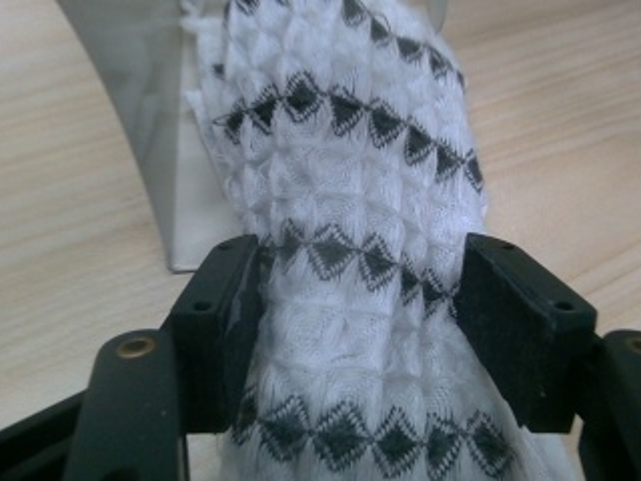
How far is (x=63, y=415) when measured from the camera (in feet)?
0.199

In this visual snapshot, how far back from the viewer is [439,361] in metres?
0.088

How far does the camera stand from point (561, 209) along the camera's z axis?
0.135 m

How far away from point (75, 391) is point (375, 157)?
0.313 feet

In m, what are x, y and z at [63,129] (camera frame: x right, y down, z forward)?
(-0.086, -0.037, 0.144)

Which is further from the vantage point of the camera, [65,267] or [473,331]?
[65,267]

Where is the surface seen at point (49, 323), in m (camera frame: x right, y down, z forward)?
(-0.074, 0.023, 0.117)

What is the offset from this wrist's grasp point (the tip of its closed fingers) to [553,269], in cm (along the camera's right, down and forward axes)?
(5.9, 0.1, 1.3)

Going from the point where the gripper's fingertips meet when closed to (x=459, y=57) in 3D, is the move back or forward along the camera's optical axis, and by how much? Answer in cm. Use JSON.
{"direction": "forward", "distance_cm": 4.8}

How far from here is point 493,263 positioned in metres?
0.083

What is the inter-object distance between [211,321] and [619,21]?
0.198 m

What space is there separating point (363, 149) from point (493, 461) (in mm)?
69

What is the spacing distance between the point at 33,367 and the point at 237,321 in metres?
0.073

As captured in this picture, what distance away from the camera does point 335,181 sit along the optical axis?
0.097 m

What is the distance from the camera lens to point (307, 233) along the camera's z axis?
9.2cm

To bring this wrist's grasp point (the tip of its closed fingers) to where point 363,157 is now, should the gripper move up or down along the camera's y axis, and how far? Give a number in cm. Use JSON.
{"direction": "up", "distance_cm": 2.7}

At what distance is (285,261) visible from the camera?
9.2cm

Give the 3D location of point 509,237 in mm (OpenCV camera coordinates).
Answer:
(57, -1, 131)

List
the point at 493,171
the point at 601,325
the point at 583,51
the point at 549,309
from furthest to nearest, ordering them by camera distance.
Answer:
the point at 583,51, the point at 493,171, the point at 601,325, the point at 549,309

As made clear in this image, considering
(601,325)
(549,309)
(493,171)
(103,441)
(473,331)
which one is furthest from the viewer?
(493,171)

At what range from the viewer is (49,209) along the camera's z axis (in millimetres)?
132

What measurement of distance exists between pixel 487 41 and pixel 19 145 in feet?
0.560

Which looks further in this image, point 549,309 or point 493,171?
point 493,171

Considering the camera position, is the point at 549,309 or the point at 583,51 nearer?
the point at 549,309

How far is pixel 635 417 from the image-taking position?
0.052m

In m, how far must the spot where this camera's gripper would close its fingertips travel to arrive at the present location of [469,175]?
0.039

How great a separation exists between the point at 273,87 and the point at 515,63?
10.1 centimetres
